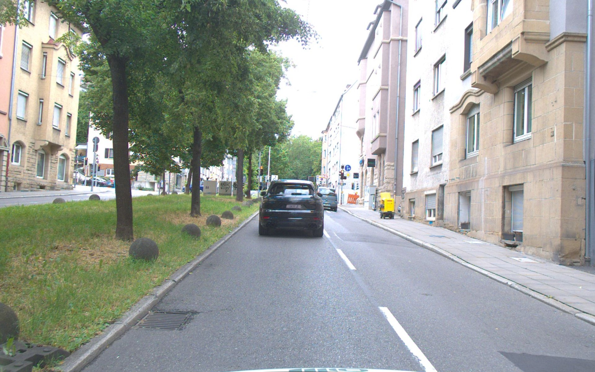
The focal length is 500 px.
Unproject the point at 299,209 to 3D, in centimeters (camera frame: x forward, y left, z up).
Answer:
(1431, 9, -72)

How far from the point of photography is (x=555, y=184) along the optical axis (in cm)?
1259

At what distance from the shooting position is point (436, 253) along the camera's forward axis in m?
13.8

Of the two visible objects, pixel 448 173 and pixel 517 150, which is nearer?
pixel 517 150

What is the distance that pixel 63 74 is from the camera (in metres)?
38.0

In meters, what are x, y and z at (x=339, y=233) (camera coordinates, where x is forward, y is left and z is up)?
(17.01, -1.27, -1.65)

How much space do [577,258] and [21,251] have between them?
11.8 metres

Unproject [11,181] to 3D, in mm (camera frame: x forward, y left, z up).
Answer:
(32641, 18992, 69)

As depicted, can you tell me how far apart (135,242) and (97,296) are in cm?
464

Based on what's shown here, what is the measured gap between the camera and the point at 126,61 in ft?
33.9

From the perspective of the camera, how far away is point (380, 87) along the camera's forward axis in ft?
123

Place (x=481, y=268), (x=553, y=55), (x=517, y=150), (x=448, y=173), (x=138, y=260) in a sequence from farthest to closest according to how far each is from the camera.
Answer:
(x=448, y=173) → (x=517, y=150) → (x=553, y=55) → (x=481, y=268) → (x=138, y=260)

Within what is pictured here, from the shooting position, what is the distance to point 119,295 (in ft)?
19.3

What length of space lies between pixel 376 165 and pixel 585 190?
91.6 ft

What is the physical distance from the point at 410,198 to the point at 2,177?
25360 mm

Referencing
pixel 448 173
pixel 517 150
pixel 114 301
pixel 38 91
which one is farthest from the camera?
pixel 38 91

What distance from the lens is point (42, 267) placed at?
6861mm

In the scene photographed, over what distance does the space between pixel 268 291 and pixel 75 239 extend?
4.40m

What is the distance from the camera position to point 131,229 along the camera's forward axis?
10268 millimetres

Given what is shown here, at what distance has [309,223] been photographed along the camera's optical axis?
14.3 metres

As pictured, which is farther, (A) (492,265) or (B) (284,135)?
(B) (284,135)

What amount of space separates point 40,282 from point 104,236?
181 inches

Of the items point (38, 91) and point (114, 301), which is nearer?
point (114, 301)
